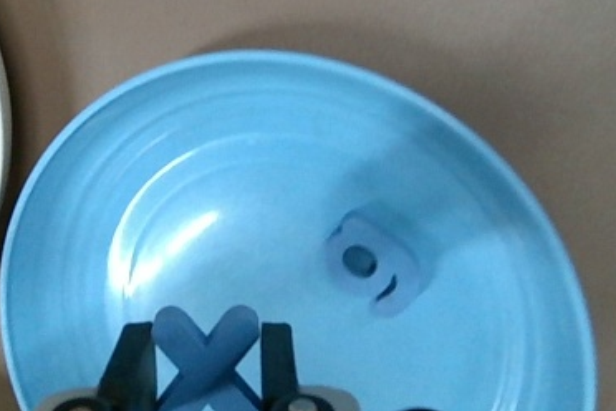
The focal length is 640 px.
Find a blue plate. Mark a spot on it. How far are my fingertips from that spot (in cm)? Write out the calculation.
Where the fingertips would meet: pixel (206, 355), depth ≈ 16.4 cm
Blue plate: pixel (290, 186), depth ≈ 21.9 cm
Forward = object depth - fingertip depth = 21.9 - 16.4 = 5.5 cm
Right of the fingertips ≈ 2.5 cm
Down from the fingertips ≈ -3.8 cm
Total distance = √(forward² + right² + down²) = √(5.5² + 2.5² + (-3.8)²) = 7.1 cm
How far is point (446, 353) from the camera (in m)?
0.21
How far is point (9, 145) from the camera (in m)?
0.23
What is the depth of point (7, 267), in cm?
23.5
